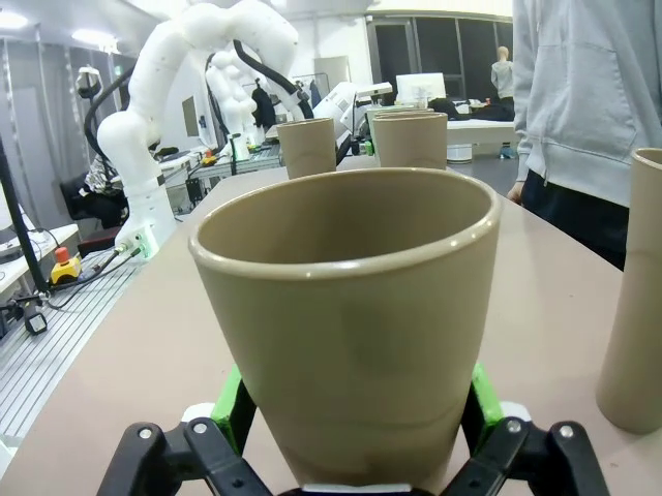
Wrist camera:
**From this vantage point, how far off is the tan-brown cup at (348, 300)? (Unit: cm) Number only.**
6.5

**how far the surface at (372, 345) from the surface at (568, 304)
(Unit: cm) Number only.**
31.5

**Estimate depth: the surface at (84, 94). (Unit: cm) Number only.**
204.5

